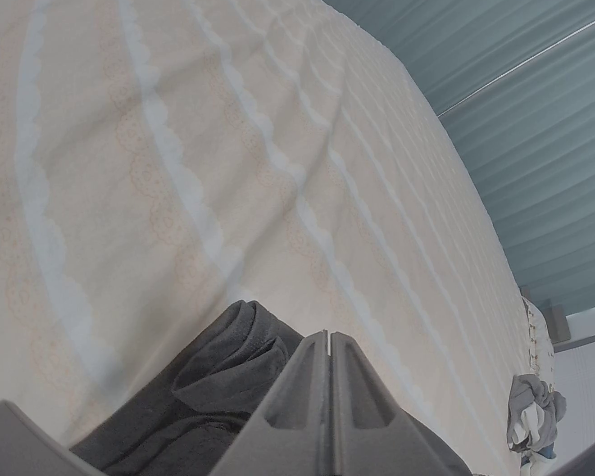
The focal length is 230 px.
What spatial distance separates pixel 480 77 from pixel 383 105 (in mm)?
1224

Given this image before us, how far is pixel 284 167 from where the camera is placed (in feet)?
0.560

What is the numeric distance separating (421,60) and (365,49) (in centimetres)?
100.8

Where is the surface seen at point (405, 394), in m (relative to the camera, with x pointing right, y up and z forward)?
(0.091, -0.142, 0.174)

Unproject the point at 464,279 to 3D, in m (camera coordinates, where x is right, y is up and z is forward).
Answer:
(0.296, -0.081, 0.354)

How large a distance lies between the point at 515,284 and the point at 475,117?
98.8cm

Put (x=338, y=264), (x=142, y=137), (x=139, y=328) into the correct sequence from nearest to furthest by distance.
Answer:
(x=139, y=328) < (x=142, y=137) < (x=338, y=264)

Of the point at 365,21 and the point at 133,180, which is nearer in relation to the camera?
the point at 133,180

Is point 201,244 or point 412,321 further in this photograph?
point 412,321

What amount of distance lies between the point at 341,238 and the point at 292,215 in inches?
1.97

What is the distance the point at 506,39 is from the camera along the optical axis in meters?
0.704

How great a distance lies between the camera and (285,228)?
0.157 meters

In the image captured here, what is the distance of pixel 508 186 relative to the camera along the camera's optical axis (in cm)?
104.8

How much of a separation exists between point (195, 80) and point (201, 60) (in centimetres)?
2.8

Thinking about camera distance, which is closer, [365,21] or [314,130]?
[314,130]

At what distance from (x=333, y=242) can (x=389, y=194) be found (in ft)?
0.437

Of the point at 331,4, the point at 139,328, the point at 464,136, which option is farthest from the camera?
the point at 331,4

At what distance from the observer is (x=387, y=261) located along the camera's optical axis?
0.219 metres

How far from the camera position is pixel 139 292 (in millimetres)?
96

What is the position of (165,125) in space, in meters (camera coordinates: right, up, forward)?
(-0.081, 0.065, 0.123)

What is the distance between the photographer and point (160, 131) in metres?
0.121

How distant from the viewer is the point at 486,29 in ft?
2.445

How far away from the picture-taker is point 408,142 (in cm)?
40.5
